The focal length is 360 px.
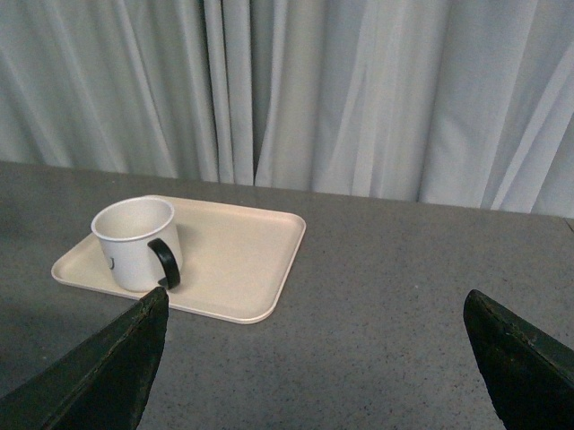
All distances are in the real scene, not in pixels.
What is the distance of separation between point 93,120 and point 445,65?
0.62m

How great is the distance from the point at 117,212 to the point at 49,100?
43.8cm

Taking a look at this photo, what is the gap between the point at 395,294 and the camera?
43.1 centimetres

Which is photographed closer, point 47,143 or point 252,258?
point 252,258

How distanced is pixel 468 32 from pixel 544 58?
0.10 metres

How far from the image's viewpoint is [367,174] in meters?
0.61

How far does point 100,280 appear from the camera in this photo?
45.9cm

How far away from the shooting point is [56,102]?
70.7 cm

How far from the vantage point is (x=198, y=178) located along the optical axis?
0.72 meters

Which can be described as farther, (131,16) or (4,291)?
(131,16)

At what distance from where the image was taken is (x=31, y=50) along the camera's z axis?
65.6 centimetres

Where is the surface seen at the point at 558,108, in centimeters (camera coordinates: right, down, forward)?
(35.7, -14.6, 46.6)

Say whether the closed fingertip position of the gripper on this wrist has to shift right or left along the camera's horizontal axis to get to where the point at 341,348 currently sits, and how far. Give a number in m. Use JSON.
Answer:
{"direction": "right", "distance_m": 0.048}

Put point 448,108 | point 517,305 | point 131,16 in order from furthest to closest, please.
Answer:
point 131,16
point 448,108
point 517,305

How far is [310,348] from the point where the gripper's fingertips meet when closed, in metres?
0.29

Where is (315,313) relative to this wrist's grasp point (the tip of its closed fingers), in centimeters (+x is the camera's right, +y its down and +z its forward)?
(2.4, 8.5, 30.6)

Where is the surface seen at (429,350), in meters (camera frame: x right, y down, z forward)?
(0.145, 0.134, 0.363)

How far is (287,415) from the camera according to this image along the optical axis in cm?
30.9

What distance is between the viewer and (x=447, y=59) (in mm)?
489

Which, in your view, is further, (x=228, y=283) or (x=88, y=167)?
(x=88, y=167)

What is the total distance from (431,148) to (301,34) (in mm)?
263

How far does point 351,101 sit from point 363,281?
26.4 cm

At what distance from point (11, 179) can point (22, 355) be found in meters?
0.52

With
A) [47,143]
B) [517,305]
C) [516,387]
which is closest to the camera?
[516,387]

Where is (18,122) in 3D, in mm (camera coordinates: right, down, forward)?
(-577, -209, 758)

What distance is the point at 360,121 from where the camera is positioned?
54.9cm

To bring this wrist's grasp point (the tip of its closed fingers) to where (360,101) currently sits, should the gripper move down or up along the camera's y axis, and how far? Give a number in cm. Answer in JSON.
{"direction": "up", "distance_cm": 19.7}
